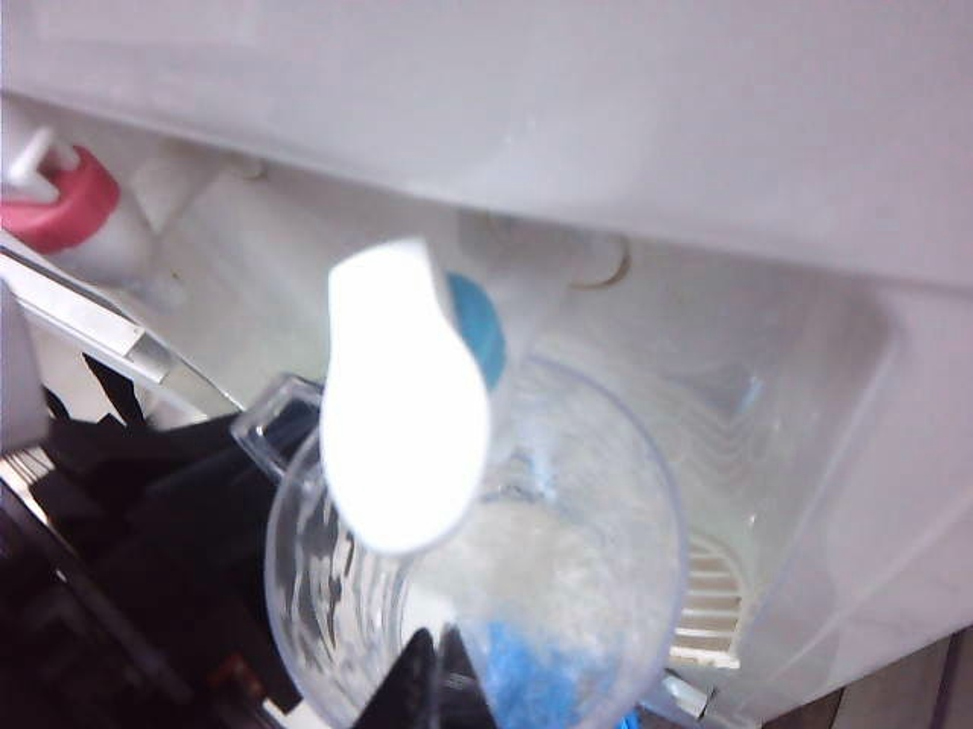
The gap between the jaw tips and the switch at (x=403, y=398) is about 0.04 meters.
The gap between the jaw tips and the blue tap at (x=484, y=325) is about 0.05 meters.
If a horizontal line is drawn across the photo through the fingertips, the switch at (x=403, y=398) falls above it.
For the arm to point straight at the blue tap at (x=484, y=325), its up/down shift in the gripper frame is 0.03 meters up.
